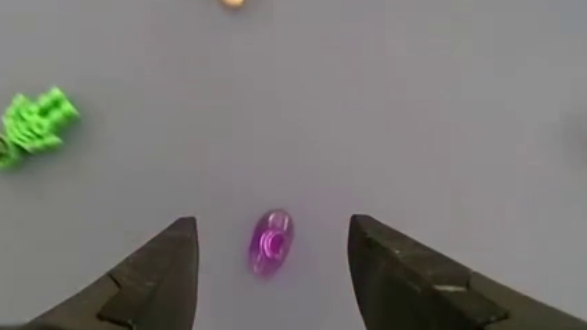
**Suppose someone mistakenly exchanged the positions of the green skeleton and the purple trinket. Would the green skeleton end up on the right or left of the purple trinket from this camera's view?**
right

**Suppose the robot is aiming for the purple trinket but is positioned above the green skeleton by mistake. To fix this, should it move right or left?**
right

